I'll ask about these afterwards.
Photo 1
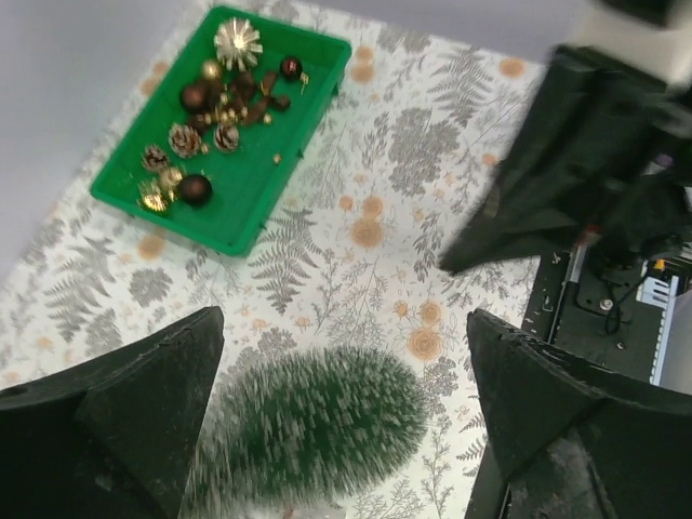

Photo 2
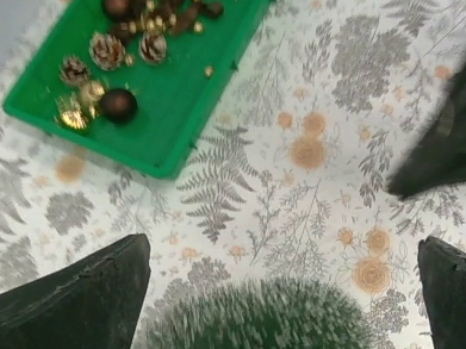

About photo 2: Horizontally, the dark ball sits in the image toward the left.
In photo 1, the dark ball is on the left.
